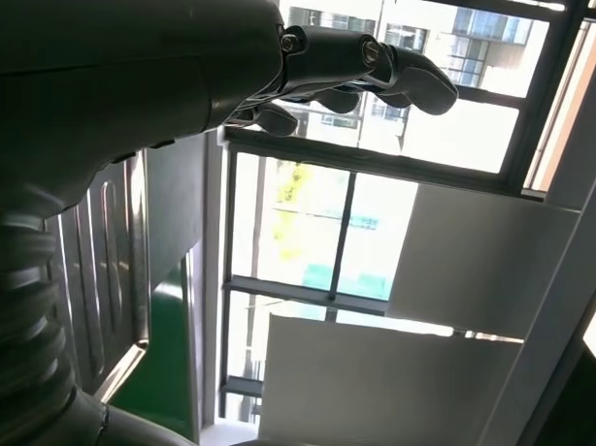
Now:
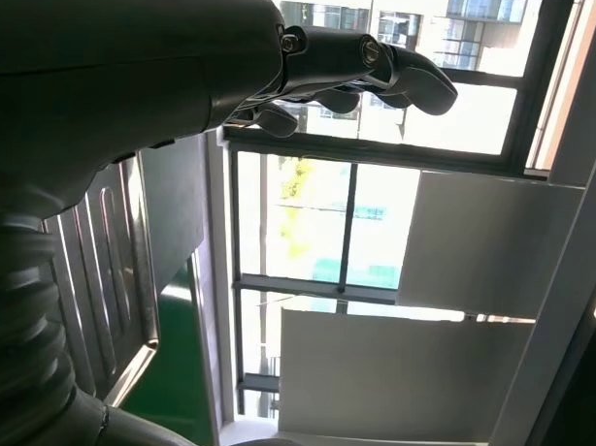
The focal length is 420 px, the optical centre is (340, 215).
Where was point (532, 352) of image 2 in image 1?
[518, 371]
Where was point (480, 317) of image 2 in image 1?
[469, 334]
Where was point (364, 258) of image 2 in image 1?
[355, 267]
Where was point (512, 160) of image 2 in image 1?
[509, 179]
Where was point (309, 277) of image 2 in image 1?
[299, 283]
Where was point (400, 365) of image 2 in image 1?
[386, 377]
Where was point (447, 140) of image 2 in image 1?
[447, 155]
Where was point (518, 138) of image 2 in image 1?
[518, 157]
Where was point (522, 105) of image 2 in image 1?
[523, 125]
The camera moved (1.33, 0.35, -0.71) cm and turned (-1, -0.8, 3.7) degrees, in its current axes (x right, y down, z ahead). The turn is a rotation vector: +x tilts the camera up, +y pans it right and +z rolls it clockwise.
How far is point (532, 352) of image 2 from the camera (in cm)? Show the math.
Match in image 1: (518, 371)
Lens distortion: small
With the camera's turn undone = (518, 371) rotated by (1, 0.8, -3.7) degrees = (533, 352)
Disparity in x = 533 − 532 = 1 px, too small to triangulate
Depth ≈ 335.4 cm
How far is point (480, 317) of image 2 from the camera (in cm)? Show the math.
Match in image 1: (469, 334)
Lens distortion: small
With the camera's turn undone = (469, 334) rotated by (1, 0.8, -3.7) degrees = (482, 318)
Disparity in x = 482 − 480 = 2 px, too small to triangulate
Depth ≈ 339.4 cm
